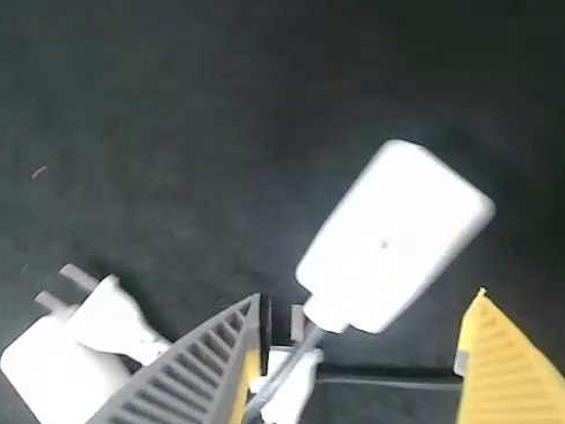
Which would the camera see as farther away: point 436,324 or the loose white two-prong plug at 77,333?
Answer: loose white two-prong plug at 77,333
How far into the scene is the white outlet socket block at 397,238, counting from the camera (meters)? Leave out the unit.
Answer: 0.143
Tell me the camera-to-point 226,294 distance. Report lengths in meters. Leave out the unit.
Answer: 0.181
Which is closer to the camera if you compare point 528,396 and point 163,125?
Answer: point 528,396
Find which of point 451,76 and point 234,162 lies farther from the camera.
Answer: point 234,162
